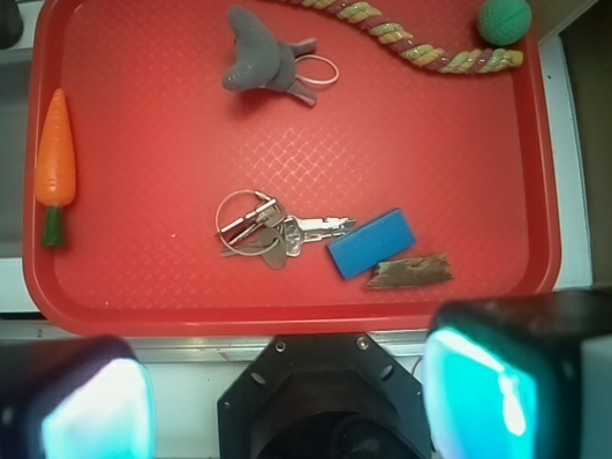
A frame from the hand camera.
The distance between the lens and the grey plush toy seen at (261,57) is 10.3 in.
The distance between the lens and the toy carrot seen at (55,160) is 11.0 in.
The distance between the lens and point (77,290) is 11.3 in.
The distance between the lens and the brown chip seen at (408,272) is 11.4 in.
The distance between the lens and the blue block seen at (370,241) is 11.4 in.
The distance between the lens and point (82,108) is 11.7 in.
